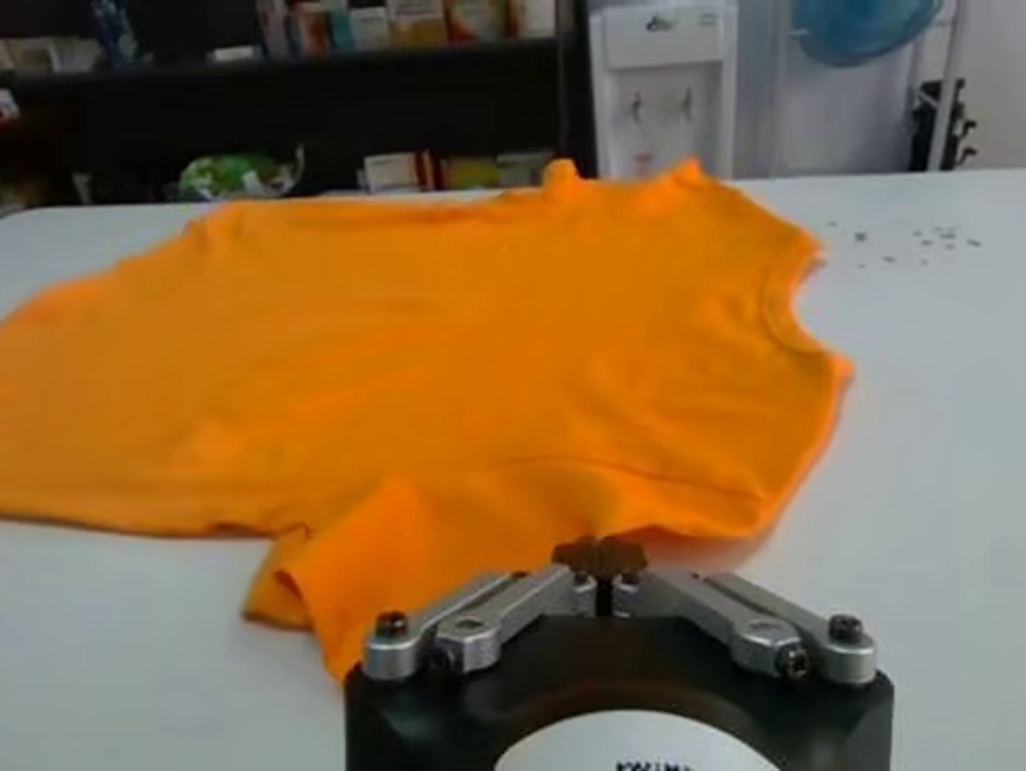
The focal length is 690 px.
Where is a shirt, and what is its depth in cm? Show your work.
Position in the image: (428, 357)
Opposite edges: (46, 521), (816, 261)
Apparent size = sqrt((816 - 46)^2 + (521 - 261)^2) = 813 px
Real size ≈ 43.7 cm
Depth = focal length * real size / apparent size = 690 * 43.7 / 813 = 37.1 cm
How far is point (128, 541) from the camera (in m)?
0.28
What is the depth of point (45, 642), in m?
0.24
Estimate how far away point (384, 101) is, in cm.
187.9
